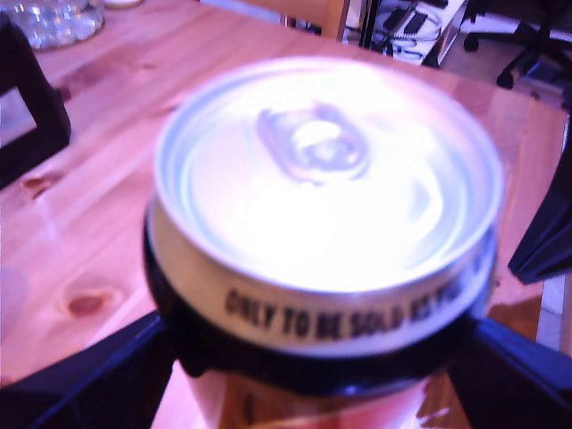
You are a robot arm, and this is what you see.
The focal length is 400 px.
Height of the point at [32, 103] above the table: 2.2 inches
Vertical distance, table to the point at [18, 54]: 3.8 inches
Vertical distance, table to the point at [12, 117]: 2.1 inches
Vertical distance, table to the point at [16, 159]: 0.7 inches
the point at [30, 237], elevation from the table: 0.0 inches
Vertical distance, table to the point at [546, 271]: 5.0 inches
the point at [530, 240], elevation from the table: 5.3 inches
